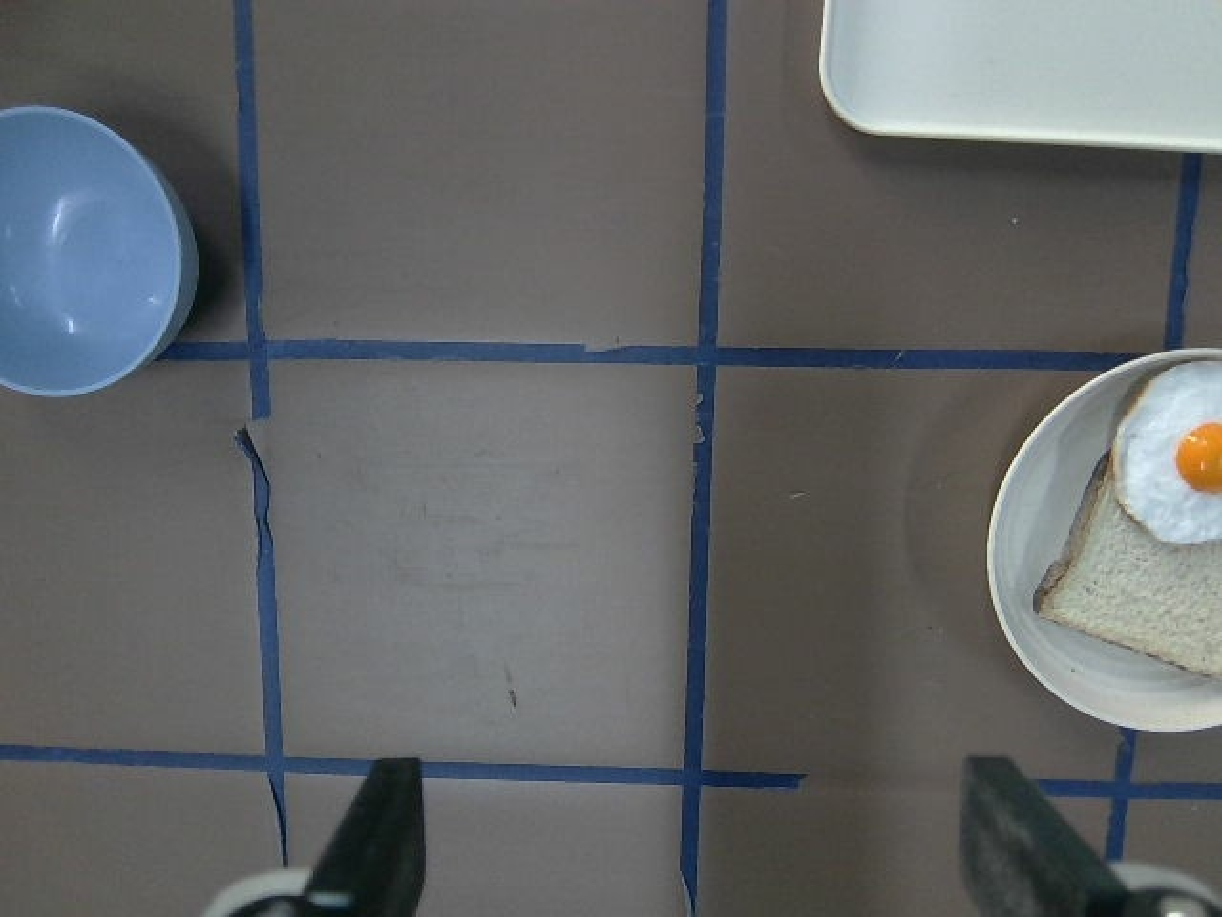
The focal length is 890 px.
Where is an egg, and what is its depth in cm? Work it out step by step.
Position in the image: (1169, 438)
Endpoints: (1166, 371), (1166, 541)
Span in the image = 541 - 371 = 170 px
True span ≈ 8.6 cm
Depth = focal length * true span / span in the image = 890 * 8.6 / 170 = 45.0 cm
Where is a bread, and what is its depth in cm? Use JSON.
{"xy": [1121, 587], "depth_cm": 46.0}
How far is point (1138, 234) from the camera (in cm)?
45.1
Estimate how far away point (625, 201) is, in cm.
45.7
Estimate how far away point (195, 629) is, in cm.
50.0
